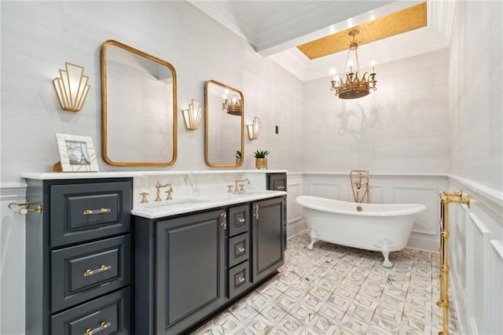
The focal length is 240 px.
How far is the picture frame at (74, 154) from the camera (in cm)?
154.3
